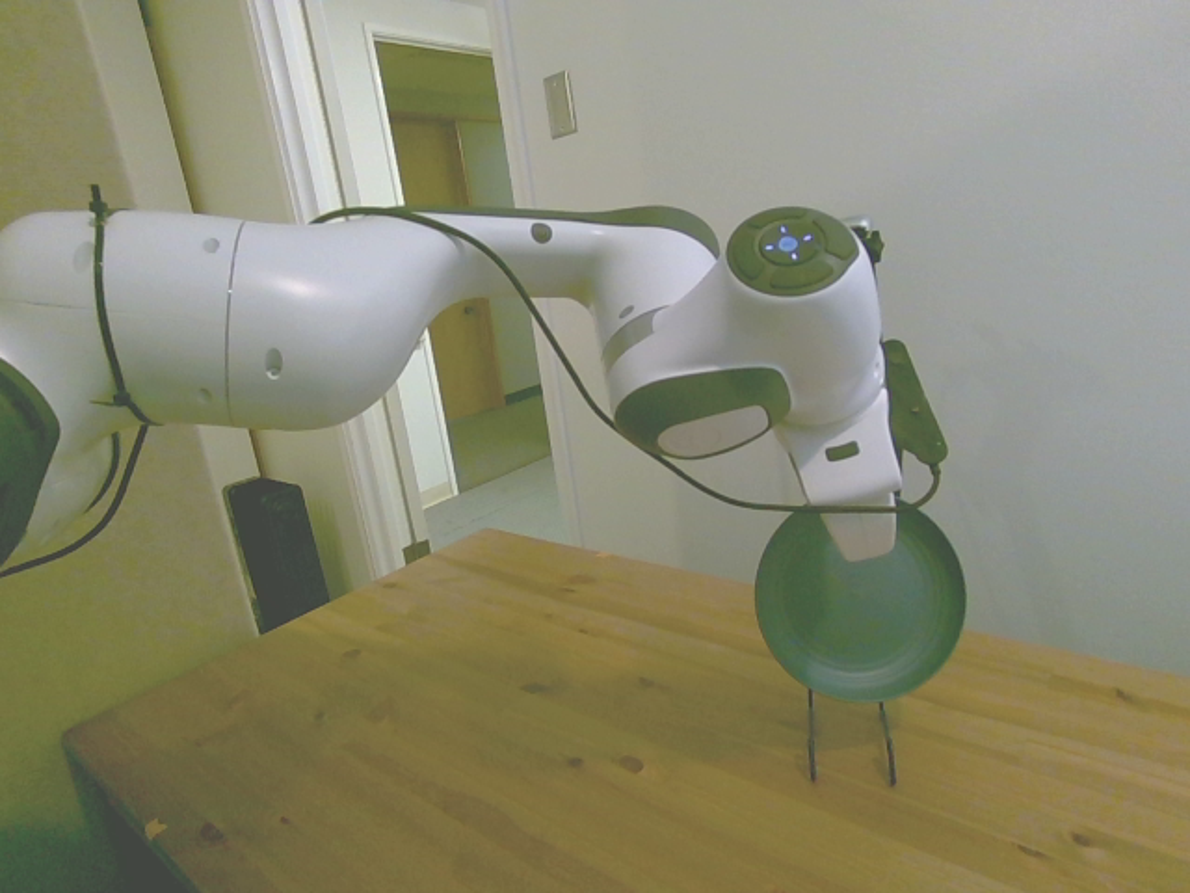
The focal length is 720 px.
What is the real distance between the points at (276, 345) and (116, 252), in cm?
7.7
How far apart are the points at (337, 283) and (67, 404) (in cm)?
13.0
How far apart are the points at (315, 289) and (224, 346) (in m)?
0.050
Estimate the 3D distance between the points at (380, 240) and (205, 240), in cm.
8.6
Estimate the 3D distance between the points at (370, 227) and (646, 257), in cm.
17.3
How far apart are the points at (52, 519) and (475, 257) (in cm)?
26.0
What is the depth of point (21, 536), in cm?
31.1
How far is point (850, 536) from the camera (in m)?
0.511
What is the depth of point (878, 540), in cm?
51.7
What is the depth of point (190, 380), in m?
0.340
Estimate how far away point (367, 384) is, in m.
0.379
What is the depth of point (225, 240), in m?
0.344
